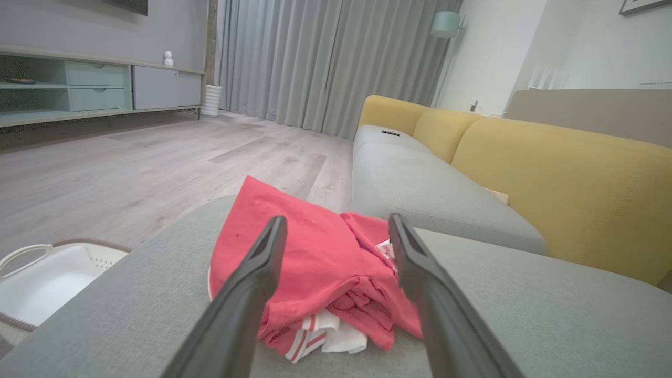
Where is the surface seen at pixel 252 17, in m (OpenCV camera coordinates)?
(-1.117, -2.460, 3.361)

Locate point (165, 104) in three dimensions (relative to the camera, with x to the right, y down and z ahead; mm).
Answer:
(-1487, -841, 2192)

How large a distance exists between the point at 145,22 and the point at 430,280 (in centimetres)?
315.0

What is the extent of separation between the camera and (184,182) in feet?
4.362

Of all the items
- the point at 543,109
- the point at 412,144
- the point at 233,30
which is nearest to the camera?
the point at 543,109

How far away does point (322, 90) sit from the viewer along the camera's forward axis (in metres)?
3.637

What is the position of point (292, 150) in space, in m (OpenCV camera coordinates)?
(-0.415, -0.479, 2.449)

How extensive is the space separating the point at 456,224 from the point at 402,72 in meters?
3.386

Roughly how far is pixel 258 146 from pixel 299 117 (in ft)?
5.474

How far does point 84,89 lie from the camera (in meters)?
1.485

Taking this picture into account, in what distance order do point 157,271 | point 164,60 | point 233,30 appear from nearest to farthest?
1. point 157,271
2. point 164,60
3. point 233,30

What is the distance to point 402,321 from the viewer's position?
25.4 centimetres

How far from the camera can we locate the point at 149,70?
1910 mm

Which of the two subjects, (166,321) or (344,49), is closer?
(166,321)

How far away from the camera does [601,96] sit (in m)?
1.066

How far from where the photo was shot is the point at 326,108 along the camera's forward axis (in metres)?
3.746

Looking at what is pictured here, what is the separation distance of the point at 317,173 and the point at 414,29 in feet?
8.973

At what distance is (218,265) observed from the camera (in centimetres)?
25.0

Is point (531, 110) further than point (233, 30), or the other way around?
point (233, 30)

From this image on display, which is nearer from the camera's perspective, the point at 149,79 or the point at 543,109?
the point at 543,109

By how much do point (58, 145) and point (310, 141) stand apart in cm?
214.9

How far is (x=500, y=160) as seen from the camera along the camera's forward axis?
1196mm

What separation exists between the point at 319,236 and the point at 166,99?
2.585 m
